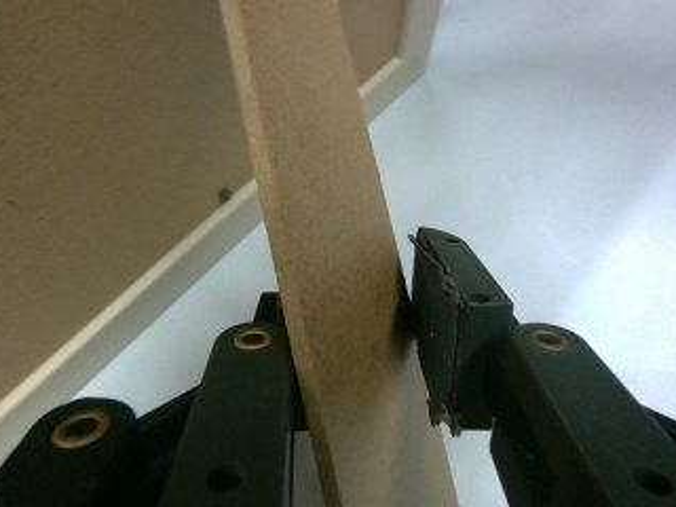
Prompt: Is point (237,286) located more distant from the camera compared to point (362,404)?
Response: Yes.

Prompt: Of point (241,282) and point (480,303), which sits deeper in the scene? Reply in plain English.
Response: Seen from the camera, of point (241,282) and point (480,303) the further one is point (241,282).

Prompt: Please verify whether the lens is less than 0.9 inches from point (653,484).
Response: No.

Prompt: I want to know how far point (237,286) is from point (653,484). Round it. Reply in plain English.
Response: Straight-line distance, point (237,286) to point (653,484): 6 inches.

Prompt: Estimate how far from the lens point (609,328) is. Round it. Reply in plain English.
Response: Relative to the camera, point (609,328) sits at a depth of 6 inches.

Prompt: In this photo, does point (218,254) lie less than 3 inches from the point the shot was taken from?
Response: No.

